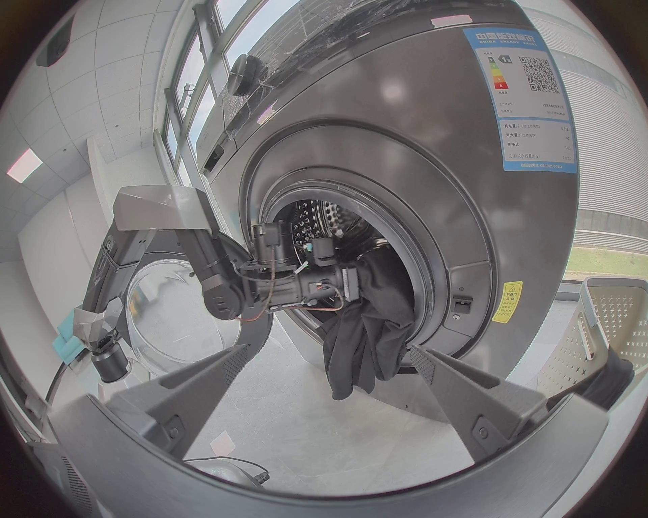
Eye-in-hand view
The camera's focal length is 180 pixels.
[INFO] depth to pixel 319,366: 58.3 centimeters.
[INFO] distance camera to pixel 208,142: 26.8 centimeters.
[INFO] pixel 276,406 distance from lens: 50.4 centimeters.
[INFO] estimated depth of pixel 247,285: 22.1 centimeters.
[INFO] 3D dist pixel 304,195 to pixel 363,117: 11.4 centimeters.
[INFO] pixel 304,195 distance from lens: 21.1 centimeters.
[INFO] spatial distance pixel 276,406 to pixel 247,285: 58.2 centimeters.
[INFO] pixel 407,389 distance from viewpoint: 30.2 centimeters.
